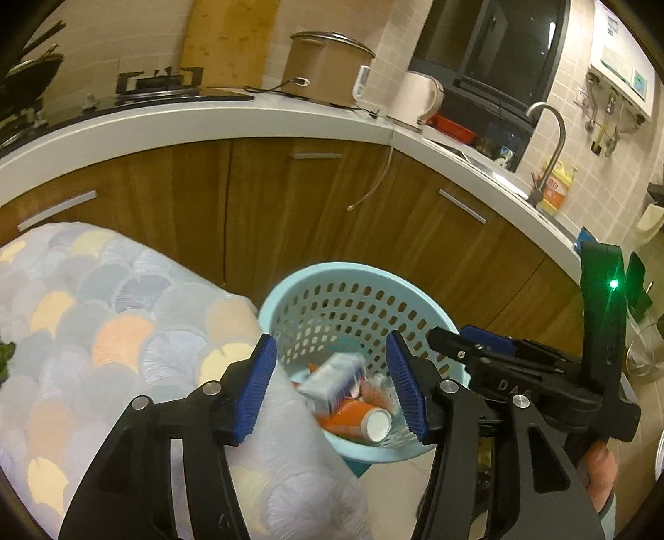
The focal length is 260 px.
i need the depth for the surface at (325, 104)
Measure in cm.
Depth: 63.2 cm.
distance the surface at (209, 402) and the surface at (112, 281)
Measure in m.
Somewhere around 0.187 m.
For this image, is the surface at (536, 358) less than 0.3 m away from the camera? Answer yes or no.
yes
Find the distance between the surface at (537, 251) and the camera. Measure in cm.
45.9 cm from the camera.
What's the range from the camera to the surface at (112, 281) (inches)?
It's 6.5 in away.
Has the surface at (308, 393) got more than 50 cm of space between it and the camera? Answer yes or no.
no
